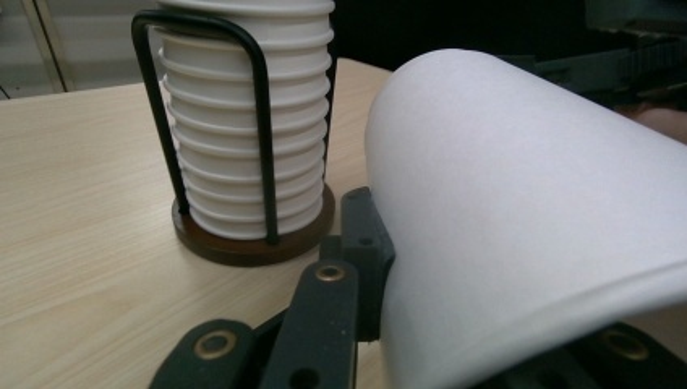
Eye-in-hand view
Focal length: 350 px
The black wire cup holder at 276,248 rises 127 millimeters from the tabletop.
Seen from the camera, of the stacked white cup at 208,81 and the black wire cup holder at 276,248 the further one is the black wire cup holder.
